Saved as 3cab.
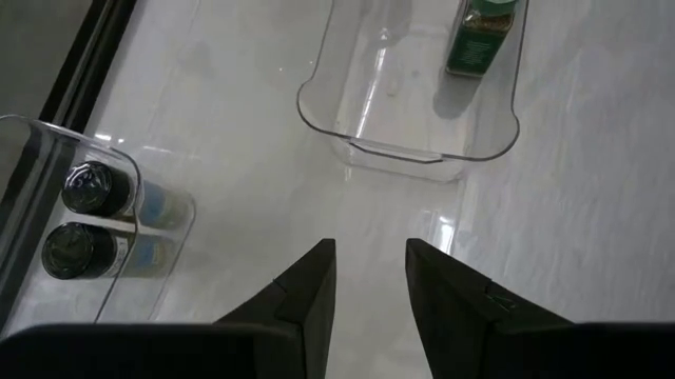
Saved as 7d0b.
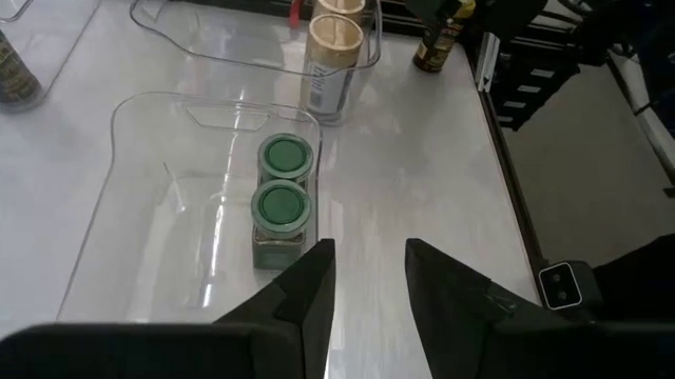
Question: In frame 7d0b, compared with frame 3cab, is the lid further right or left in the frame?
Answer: Right.

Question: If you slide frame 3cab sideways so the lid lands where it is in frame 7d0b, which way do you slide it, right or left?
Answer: Right.

